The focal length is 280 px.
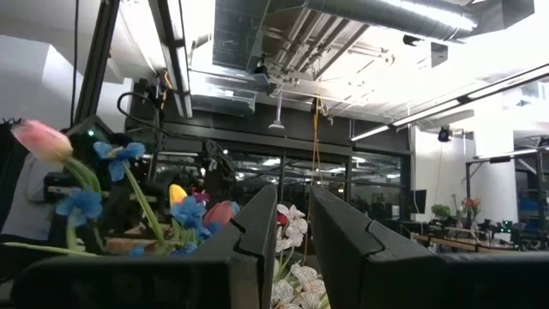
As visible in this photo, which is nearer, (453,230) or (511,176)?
(453,230)

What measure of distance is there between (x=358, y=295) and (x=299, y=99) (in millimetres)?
4927

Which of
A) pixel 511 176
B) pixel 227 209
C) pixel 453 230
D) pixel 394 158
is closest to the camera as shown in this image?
pixel 227 209

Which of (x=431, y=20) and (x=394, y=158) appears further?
(x=394, y=158)

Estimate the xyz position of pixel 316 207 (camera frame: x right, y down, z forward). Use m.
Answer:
(0.014, 0.019, 0.094)

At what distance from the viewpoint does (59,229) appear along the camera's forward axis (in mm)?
662

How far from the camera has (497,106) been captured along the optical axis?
4128 millimetres

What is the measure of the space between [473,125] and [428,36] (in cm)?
336.5

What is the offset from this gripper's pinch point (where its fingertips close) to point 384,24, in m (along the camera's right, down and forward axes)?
(0.857, -1.004, 2.046)

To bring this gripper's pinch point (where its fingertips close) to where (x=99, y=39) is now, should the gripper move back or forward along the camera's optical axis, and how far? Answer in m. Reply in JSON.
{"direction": "forward", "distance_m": 0.656}

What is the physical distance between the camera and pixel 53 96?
10.128 feet

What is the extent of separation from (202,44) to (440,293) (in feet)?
11.61

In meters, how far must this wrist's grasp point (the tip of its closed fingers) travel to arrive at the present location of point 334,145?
5.12

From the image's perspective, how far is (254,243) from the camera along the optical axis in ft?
0.21

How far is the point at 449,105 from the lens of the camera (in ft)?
11.03

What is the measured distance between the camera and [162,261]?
3.6cm

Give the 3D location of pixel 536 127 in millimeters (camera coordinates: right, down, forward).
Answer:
(4167, -379, 4374)

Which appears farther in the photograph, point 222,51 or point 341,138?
point 341,138

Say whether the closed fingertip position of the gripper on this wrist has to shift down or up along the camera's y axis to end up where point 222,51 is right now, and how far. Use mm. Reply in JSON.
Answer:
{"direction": "up", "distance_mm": 1009}

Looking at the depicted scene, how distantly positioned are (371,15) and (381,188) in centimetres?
361.9

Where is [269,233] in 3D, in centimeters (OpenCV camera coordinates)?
(-0.1, 2.2, 7.5)

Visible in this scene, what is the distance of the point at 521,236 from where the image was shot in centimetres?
291.1

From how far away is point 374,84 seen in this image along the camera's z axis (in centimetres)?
395.6

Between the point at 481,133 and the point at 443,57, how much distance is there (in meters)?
2.86

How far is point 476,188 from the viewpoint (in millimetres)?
4325

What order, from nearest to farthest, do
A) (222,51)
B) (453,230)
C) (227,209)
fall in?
(227,209), (222,51), (453,230)

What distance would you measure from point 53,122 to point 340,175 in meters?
4.19
